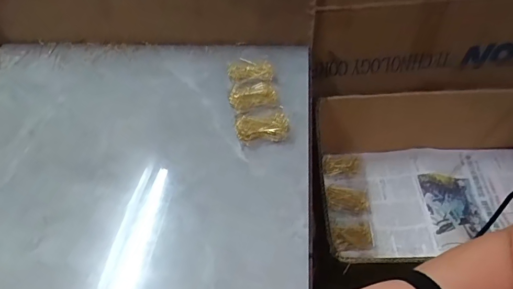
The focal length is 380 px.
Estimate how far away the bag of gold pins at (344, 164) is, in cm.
76.4
